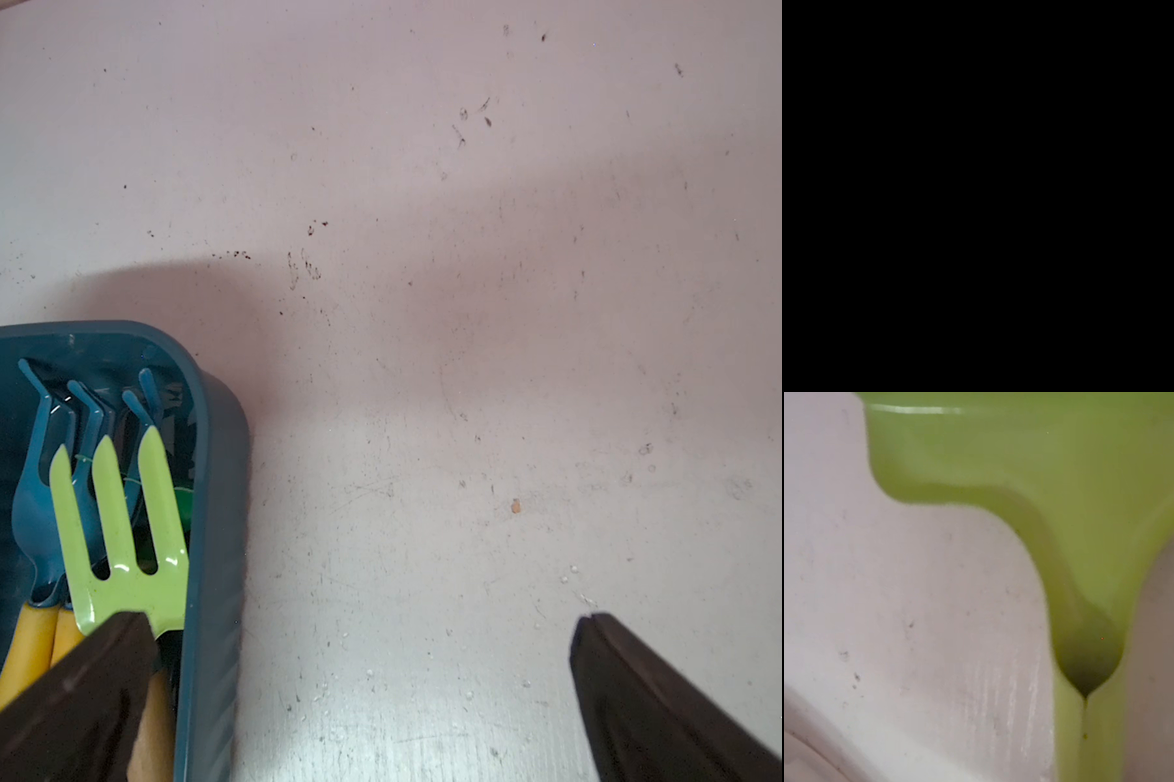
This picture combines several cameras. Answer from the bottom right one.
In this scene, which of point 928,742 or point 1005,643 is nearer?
point 1005,643

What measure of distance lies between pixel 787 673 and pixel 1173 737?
113mm

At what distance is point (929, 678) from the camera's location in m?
0.111

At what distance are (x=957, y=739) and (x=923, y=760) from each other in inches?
0.57

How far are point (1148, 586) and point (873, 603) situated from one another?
0.070 meters

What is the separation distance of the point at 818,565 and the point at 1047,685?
0.067 m

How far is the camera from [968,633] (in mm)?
101

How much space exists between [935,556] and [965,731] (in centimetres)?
4.2

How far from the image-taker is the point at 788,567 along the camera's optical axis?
0.419 ft

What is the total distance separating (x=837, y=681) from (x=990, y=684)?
50mm

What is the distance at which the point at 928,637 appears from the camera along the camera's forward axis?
0.107 m

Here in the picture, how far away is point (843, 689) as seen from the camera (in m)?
0.129

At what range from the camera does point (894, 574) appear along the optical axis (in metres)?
0.108

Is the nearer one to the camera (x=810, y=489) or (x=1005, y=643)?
(x=1005, y=643)

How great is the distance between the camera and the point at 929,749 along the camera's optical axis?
0.117 meters

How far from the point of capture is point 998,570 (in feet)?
0.304

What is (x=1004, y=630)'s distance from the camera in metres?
0.095

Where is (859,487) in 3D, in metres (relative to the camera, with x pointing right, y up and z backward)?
(-0.026, 0.021, -0.108)

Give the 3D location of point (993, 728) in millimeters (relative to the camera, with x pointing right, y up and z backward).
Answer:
(4, -33, -103)

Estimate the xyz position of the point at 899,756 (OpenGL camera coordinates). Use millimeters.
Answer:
(-21, -45, -124)
